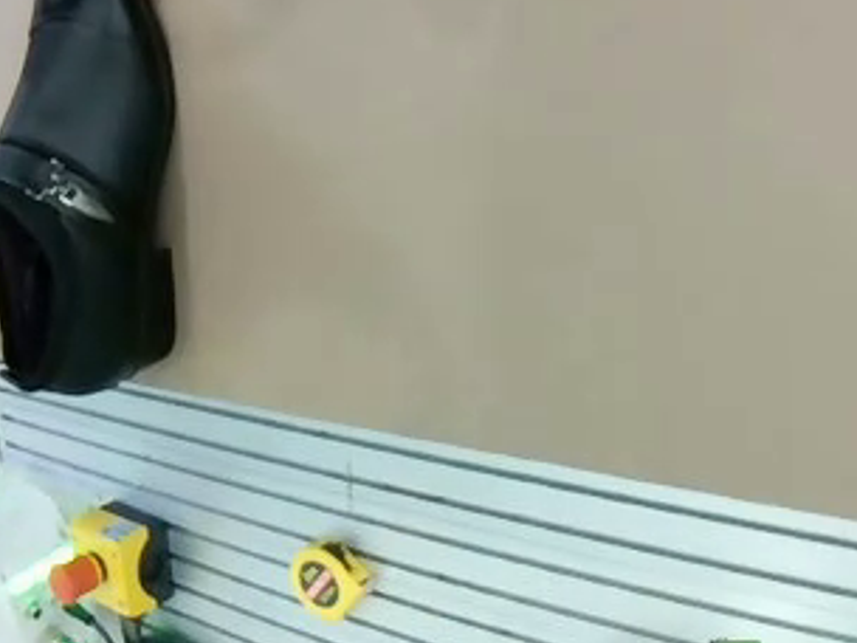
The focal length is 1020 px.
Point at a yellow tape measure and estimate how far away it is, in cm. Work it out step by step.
Position in the image: (334, 573)
Edge pixels: (303, 551), (356, 605)
Span in the image = sqrt((356 - 303)^2 + (605 - 551)^2) = 76 px
Physical span ≈ 5.7 cm
Distance = focal length * physical span / span in the image = 1020 * 5.7 / 76 = 76.5 cm
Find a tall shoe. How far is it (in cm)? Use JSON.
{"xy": [77, 162], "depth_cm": 51.5}
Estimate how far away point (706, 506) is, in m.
0.582
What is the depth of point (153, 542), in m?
0.882
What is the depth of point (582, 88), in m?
0.411
